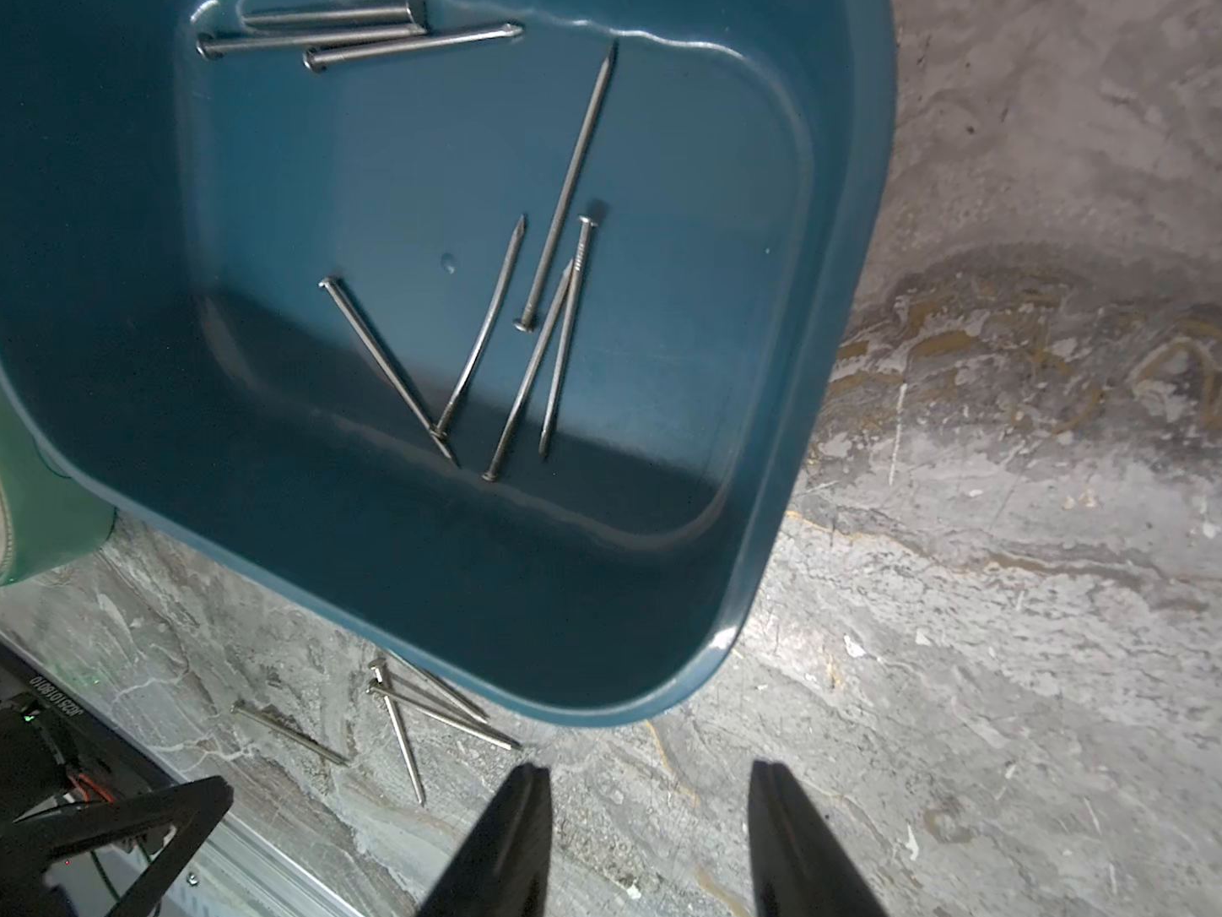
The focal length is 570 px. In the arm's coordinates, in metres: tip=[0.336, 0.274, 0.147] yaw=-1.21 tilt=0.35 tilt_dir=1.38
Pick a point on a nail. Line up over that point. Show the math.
Nail: at (605, 70)
Going straight down, the gripper lands at: (723, 644)
Error right in the picture: about -0.055 m
Error up in the picture: about 0.137 m
Picture right, in the arm's axes = (cos(yaw), sin(yaw)) = (cos(-1.21), sin(-1.21)) = (0.353, -0.936)
Picture up, in the arm's axes = (-sin(yaw), cos(yaw)) = (0.936, 0.353)
Move = error right * picture right + error up * picture up = -0.055 * (0.353, -0.936) + 0.137 * (0.936, 0.353) = (0.109, 0.100) m
Target = tip + move = (0.336, 0.274) + (0.109, 0.100) = (0.445, 0.374) m
Distance to move = sqrt(0.109^2 + 0.100^2) = 0.148 m
Lined up to begin with (within 0.02 m)? 0.148 >= 0.02, so no
